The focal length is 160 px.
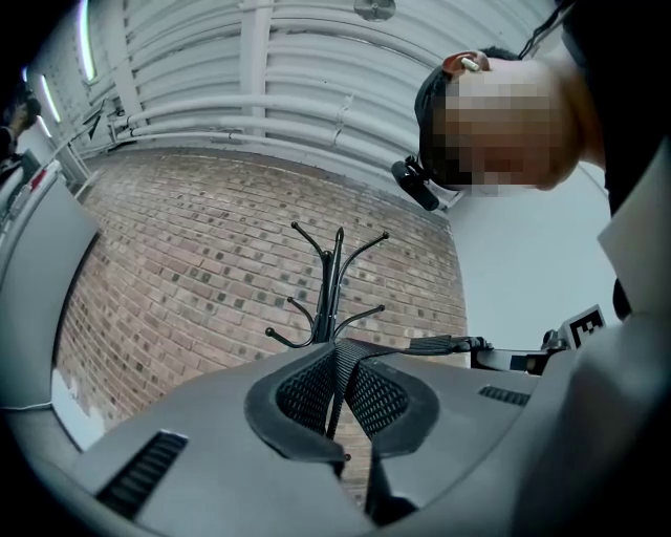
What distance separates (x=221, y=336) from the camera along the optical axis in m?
0.527

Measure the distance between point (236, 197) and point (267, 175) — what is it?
0.941 ft

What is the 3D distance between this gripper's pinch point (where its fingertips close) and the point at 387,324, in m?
0.690

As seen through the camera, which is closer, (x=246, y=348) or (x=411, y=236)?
(x=246, y=348)

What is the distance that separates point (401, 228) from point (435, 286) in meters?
0.453

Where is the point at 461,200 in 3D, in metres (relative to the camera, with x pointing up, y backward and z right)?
(0.604, -1.154, 1.158)

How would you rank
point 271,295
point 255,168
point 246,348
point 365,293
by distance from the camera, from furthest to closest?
1. point 255,168
2. point 365,293
3. point 271,295
4. point 246,348

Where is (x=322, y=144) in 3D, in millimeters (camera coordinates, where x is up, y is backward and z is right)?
(859, -942, -87)

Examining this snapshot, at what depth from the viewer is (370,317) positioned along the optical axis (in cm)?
71.2

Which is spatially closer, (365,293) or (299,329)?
(299,329)

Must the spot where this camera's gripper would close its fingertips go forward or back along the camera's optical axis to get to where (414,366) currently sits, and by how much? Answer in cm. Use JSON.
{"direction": "back", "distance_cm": 4.7}

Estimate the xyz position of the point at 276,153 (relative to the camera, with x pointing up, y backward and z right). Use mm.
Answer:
(914, -1072, -471)

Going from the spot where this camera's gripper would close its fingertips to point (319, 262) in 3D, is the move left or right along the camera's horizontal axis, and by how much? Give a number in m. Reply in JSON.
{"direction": "left", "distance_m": 0.084}

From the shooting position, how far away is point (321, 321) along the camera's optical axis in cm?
37.9

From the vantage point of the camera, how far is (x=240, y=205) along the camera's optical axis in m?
0.805

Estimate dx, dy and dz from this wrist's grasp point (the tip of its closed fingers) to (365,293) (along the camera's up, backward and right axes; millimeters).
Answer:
(-75, -649, 141)

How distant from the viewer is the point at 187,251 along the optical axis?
0.621 meters

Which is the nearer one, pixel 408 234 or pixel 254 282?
pixel 254 282

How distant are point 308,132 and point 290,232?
0.709m

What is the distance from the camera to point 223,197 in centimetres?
80.1

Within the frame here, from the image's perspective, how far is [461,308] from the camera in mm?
870

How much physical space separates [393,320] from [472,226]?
3.396 ft

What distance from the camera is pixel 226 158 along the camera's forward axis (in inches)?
37.88

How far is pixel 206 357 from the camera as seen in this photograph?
1.558ft

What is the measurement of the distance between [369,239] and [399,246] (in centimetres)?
21.2

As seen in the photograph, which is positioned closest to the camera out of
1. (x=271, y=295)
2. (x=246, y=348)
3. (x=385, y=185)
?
(x=246, y=348)

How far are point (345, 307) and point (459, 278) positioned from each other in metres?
0.913
